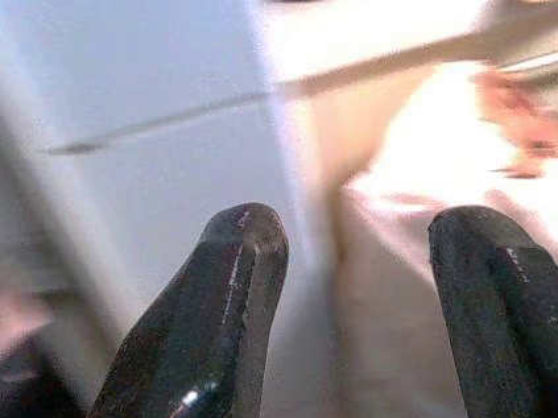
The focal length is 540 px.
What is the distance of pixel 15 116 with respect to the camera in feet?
0.860

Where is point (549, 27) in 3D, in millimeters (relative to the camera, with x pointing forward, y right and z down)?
(547, 290, -195)

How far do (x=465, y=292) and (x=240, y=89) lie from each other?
0.225 m

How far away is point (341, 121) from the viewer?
1.840 ft

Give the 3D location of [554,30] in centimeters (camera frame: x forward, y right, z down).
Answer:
(55.3, 29.9, -19.3)

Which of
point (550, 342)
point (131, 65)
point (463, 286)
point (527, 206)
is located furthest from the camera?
point (527, 206)

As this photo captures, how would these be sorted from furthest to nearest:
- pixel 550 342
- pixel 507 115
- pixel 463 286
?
pixel 507 115
pixel 463 286
pixel 550 342

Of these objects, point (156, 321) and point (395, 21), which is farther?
point (395, 21)

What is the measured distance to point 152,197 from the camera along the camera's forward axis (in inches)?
12.22

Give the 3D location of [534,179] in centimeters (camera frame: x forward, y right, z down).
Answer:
(40.3, 19.8, -2.2)

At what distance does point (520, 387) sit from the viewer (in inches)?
2.52

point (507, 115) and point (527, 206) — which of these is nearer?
point (527, 206)

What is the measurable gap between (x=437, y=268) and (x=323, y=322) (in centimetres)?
33.9

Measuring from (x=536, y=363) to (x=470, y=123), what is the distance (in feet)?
1.392

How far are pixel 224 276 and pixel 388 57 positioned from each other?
49.8cm

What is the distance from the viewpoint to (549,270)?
7.1 centimetres

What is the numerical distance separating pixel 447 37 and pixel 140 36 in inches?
14.68

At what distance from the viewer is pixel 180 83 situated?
27.8 centimetres

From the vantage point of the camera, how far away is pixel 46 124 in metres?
0.269

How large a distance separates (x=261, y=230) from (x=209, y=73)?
8.17 inches

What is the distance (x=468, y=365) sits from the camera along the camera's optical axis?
8.3cm

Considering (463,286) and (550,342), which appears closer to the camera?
(550,342)

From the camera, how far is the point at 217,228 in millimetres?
87
